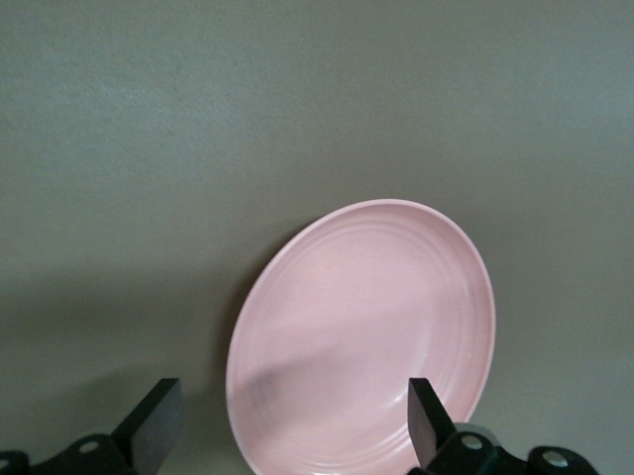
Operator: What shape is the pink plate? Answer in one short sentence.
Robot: The plate is round.
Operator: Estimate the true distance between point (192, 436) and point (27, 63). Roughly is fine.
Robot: Approximately 204 millimeters.
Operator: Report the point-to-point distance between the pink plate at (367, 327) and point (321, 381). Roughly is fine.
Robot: Approximately 47 millimeters.
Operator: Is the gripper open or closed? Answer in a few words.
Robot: It is open.
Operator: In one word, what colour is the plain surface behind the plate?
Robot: Grey
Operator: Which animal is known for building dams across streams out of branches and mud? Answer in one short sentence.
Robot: The beaver is known for building dams.
